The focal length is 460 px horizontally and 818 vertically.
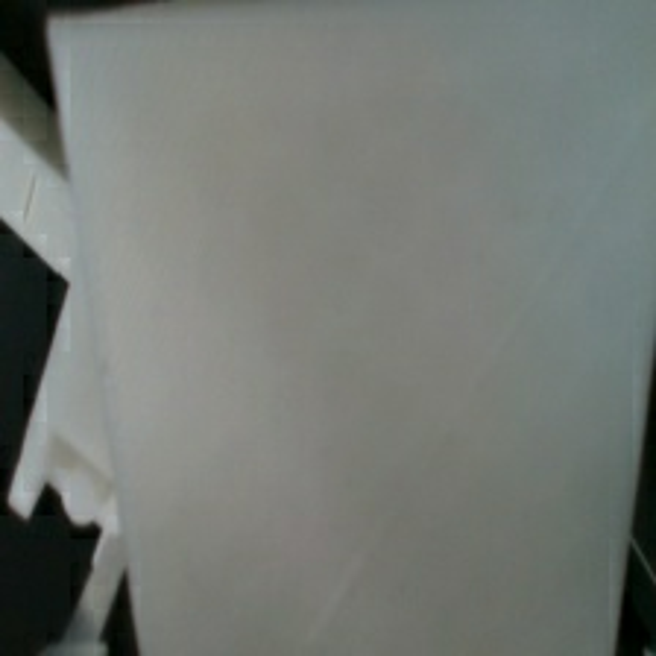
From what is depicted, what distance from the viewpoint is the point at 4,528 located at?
0.234 m
